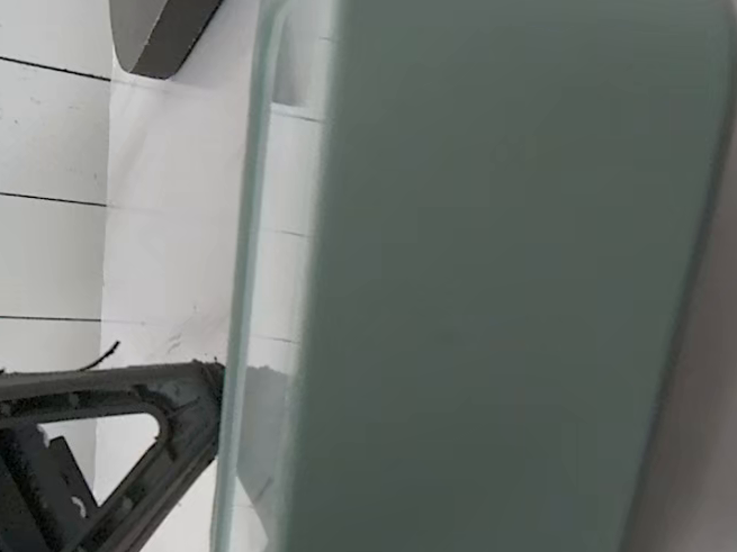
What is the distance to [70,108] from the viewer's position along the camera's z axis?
1.850ft

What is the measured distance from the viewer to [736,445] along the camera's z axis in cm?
10.2

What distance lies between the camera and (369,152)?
7.7 centimetres

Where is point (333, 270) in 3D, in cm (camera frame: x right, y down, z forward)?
(-0.3, 0.0, 7.8)

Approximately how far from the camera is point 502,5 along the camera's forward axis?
3.01 inches

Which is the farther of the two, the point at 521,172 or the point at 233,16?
the point at 233,16

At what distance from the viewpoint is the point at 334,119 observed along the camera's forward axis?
76 mm

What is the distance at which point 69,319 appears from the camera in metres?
0.578

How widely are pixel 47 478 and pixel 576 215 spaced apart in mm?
163

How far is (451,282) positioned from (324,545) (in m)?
0.030

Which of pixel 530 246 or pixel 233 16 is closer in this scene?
pixel 530 246

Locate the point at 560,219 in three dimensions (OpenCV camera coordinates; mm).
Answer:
(20, -5, 79)

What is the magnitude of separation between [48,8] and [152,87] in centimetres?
17.3

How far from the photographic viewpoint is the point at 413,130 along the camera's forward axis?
77 millimetres

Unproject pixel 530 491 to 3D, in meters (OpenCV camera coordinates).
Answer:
(0.019, 0.023, 0.083)

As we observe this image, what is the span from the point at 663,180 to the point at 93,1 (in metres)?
0.551

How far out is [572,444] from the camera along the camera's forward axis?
0.271 ft

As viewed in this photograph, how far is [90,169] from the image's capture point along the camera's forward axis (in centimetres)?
57.4

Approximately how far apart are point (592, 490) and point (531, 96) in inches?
1.62

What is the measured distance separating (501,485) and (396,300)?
0.023m
